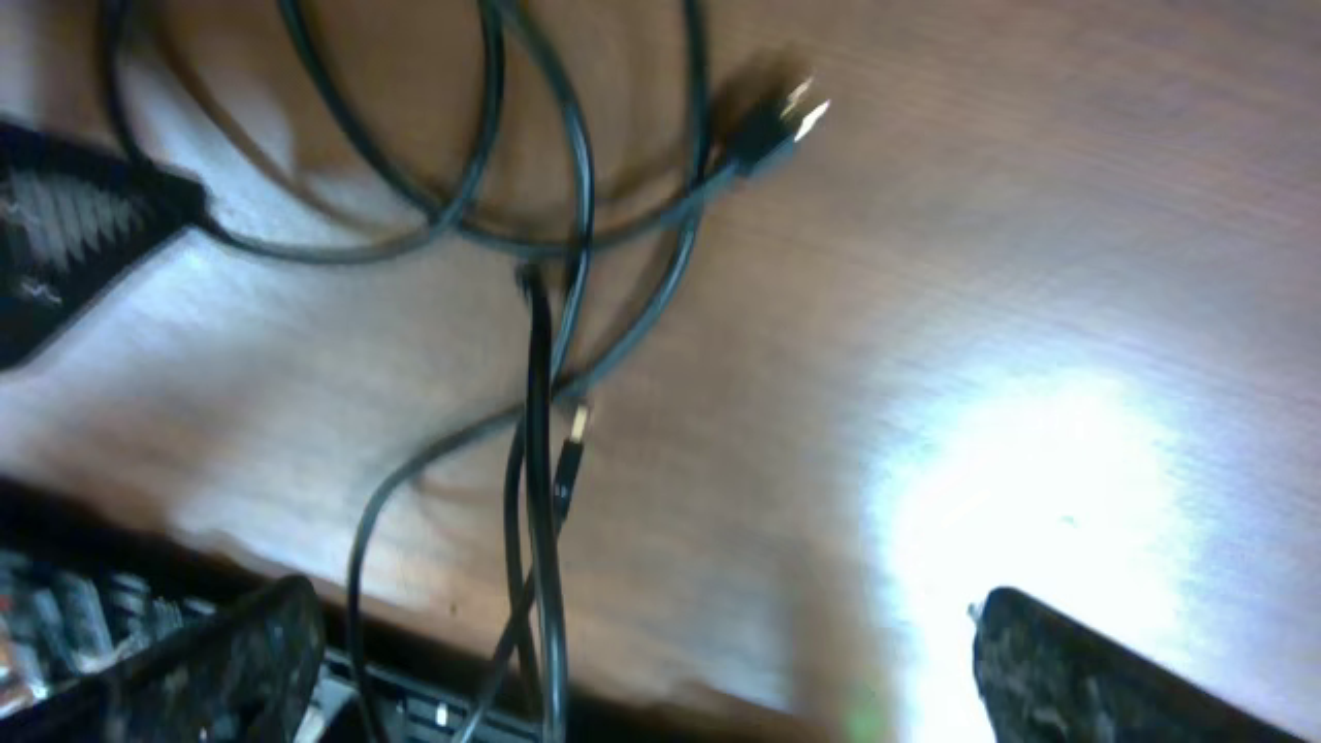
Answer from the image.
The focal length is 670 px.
Input: Any idea how wide the small plug @ (781, 116) is?
Output: 0.6 inches.
Input: How long is the small plug @ (781, 116) at its longest point?
Output: 1.1 inches.
